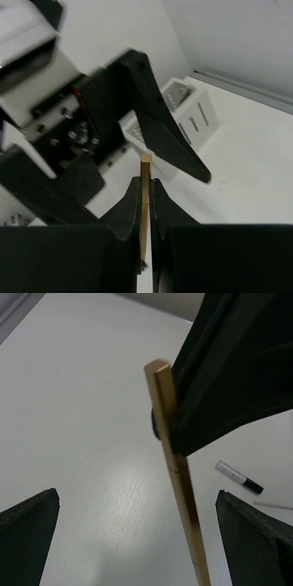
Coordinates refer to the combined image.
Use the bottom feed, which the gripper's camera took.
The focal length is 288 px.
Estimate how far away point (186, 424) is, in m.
0.091
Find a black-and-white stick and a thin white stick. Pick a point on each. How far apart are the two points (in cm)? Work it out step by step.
Black-and-white stick: at (240, 477), depth ≈ 50.7 cm
Thin white stick: at (285, 507), depth ≈ 49.8 cm
Gap in the image plane ≈ 9.1 cm
Depth gap = 50.7 - 49.8 = 0.9 cm
Total distance = √(gap in the image plane² + depth gap²) = √(9.1² + 0.9²) = 9.1 cm
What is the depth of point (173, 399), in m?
0.090
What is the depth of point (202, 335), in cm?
9.5
